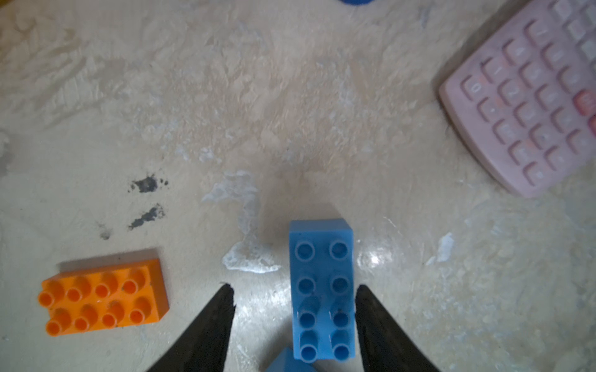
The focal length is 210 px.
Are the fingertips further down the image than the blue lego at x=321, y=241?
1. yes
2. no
1
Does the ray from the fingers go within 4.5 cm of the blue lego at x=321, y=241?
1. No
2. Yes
2
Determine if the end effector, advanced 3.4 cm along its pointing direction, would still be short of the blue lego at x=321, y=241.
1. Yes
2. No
2
